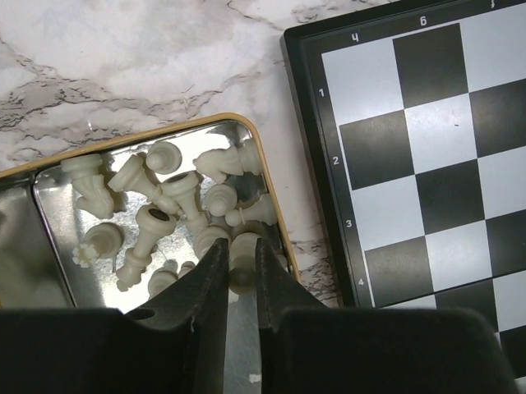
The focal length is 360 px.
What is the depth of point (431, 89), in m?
0.16
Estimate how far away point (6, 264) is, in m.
0.15
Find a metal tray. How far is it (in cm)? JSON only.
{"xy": [25, 227], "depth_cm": 16.8}
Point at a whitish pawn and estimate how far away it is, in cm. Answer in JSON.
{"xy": [96, 201], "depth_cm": 16.7}
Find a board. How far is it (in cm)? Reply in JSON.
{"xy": [449, 89], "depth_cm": 16.5}
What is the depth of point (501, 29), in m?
0.16
